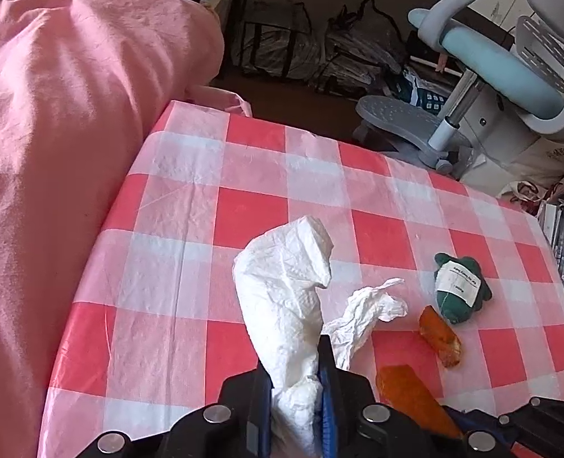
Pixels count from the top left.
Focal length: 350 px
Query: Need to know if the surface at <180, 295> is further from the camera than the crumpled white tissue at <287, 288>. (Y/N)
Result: Y.
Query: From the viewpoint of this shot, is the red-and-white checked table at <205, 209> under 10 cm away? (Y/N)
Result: N.
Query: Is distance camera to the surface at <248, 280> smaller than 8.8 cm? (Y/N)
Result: N.
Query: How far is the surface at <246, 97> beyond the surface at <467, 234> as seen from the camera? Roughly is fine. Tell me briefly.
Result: Approximately 80 cm.
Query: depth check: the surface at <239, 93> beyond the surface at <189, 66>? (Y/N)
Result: Y.
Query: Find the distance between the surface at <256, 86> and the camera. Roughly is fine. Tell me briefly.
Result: 118 cm from the camera.
